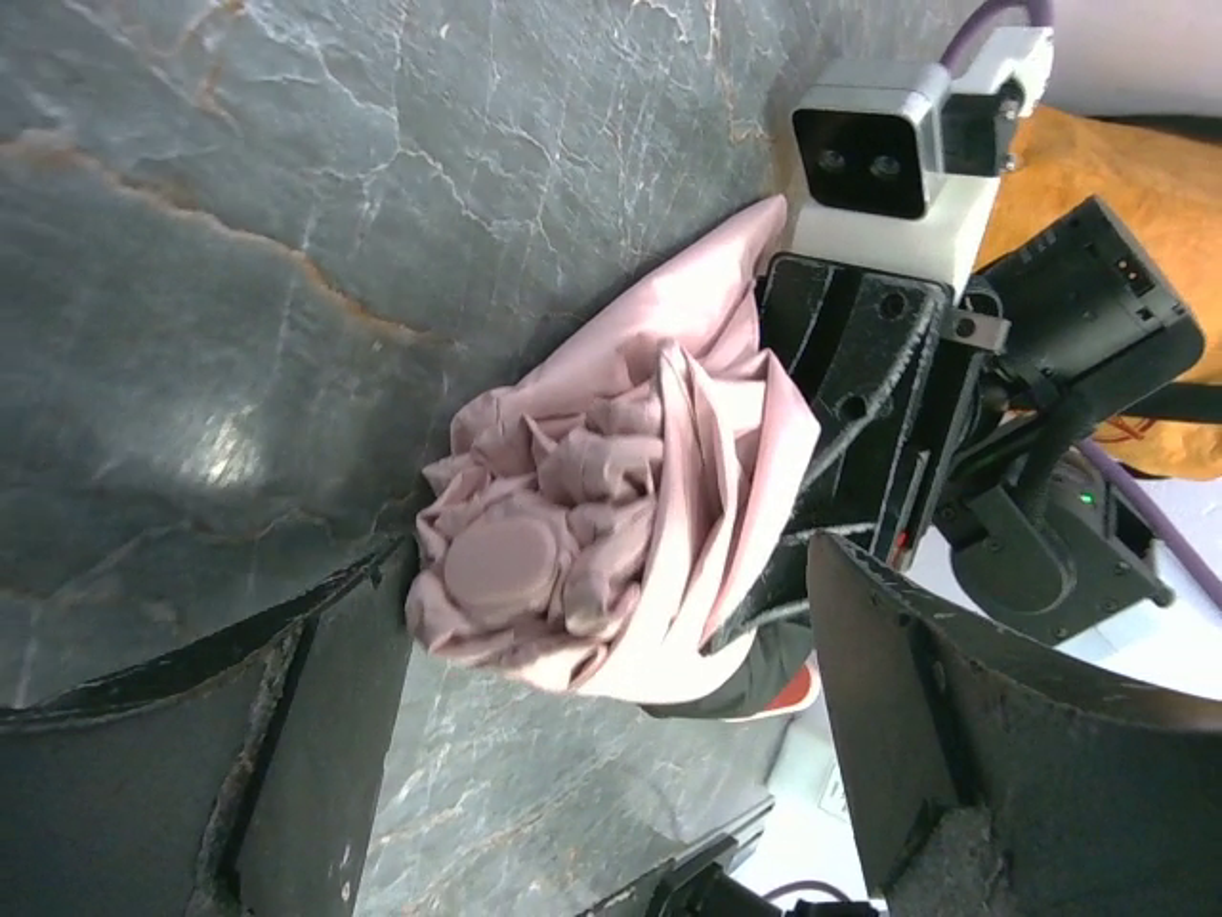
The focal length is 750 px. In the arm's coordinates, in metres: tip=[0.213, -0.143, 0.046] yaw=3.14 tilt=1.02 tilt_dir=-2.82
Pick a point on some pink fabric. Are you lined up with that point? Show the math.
Pink fabric: pixel (617, 488)
Going straight down, the gripper lands at: (612, 559)
Error right in the picture ≈ 0.005 m
Error up in the picture ≈ 0.015 m
Picture right, in the arm's axes = (cos(yaw), sin(yaw)) = (cos(3.14), sin(3.14)) = (-1.000, 0.002)
Picture up, in the arm's axes = (-sin(yaw), cos(yaw)) = (-0.002, -1.000)
Move = error right × picture right + error up × picture up = 0.005 × (-1.000, 0.002) + 0.015 × (-0.002, -1.000) = (-0.005, -0.015) m
New position = tip + move = (0.213, -0.143) + (-0.005, -0.015) = (0.208, -0.158) m
Length of the move = √((-0.005)² + (-0.015)²) = 0.016 m
Lined up (within 0.02 m)? 0.016 < 0.02, so yes
